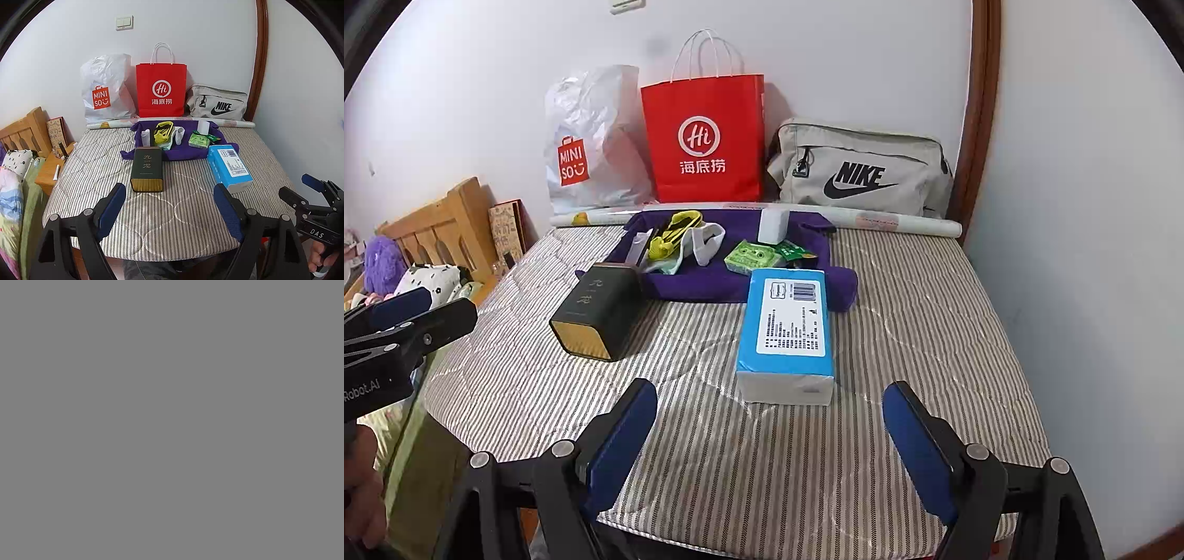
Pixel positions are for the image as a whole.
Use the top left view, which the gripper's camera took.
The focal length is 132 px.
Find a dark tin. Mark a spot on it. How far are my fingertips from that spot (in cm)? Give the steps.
Where the fingertips would meet: pixel (169, 184), depth ≈ 13.1 cm
Dark tin: pixel (146, 170), depth ≈ 31.7 cm
Ahead = object depth - fingertip depth = 31.7 - 13.1 = 18.6 cm
Right of the fingertips ≈ -5.6 cm
Down from the fingertips ≈ 1.6 cm
Straight-line distance = sqrt(ahead^2 + right^2 + down^2) = sqrt(18.6^2 + (-5.6)^2 + 1.6^2) = 19.5 cm
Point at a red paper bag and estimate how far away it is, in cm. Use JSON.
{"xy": [161, 90], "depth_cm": 56.3}
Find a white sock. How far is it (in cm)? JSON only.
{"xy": [179, 134], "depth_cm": 48.6}
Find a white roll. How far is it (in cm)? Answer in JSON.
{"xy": [145, 138], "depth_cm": 48.5}
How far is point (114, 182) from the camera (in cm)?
35.3
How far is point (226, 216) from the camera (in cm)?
8.4
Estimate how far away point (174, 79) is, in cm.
53.7
